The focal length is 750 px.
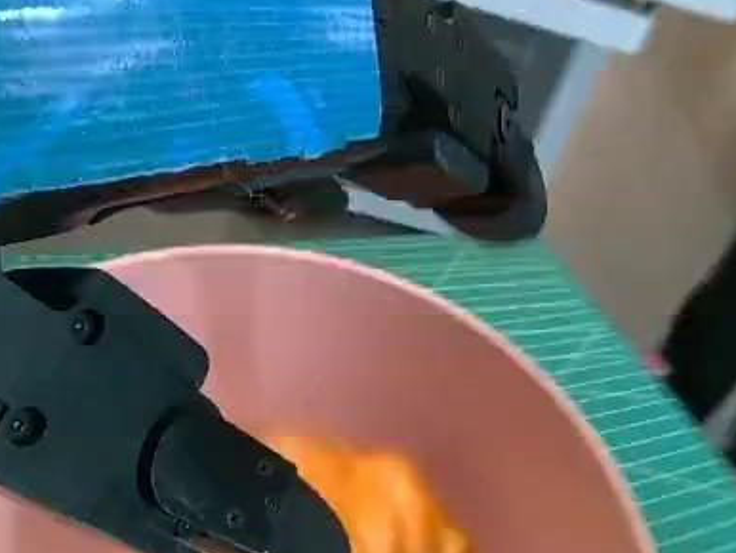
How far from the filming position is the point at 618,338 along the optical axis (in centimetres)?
42.9

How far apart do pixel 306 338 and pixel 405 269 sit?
6.50 inches

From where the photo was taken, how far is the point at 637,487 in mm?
345

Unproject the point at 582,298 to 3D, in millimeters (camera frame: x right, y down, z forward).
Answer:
(130, 13, 450)

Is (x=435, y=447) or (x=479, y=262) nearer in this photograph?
(x=435, y=447)

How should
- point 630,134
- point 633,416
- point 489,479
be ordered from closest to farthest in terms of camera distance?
1. point 489,479
2. point 633,416
3. point 630,134

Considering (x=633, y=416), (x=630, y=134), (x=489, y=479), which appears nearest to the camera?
(x=489, y=479)

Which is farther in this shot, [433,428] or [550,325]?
[550,325]

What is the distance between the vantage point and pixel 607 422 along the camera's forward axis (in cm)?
37.4

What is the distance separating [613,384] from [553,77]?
901mm

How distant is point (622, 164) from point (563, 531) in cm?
204.6

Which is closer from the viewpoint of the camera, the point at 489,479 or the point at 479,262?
the point at 489,479

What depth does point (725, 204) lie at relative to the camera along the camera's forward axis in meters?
2.107

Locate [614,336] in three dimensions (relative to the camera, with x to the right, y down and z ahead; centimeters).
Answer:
(14.3, 3.5, 43.0)

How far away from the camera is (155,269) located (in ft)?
0.779

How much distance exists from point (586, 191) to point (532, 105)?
782 mm

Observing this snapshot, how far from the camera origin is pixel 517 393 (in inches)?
10.29

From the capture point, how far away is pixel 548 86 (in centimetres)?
120.9

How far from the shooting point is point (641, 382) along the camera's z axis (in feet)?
1.324

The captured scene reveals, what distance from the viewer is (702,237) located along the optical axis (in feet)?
6.323

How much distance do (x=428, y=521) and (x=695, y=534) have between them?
0.147 meters

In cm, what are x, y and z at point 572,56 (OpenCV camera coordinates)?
(32.4, -34.8, 116.3)

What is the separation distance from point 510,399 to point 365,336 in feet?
0.184
